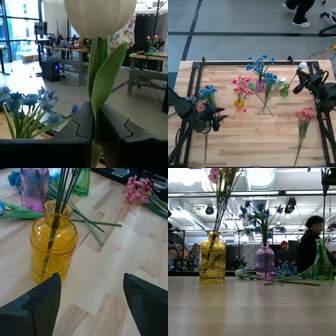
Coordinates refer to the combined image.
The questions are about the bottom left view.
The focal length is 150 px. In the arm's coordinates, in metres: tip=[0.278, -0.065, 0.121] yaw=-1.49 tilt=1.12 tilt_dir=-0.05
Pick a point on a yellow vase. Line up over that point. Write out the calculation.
Yellow vase: at (52, 242)
Spot straight below the gripper: (61, 332)
Offset right in the image ≈ -0.034 m
Offset up in the image ≈ 0.078 m
Image right, in the arm's axes = (cos(yaw), sin(yaw)) = (cos(-1.49), sin(-1.49)) = (0.081, -0.997)
Image up, in the arm's axes = (-sin(yaw), cos(yaw)) = (0.997, 0.081)
Move = offset right * image right + offset up * image up = -0.034 * (0.081, -0.997) + 0.078 * (0.997, 0.081) = (0.075, 0.040) m
Goal = tip + move = (0.278, -0.065) + (0.075, 0.040) = (0.353, -0.025) m
Distance to move = sqrt(0.075^2 + 0.040^2) = 0.085 m
Lined up before moving (within 0.02 m)? 0.085 >= 0.02, so no
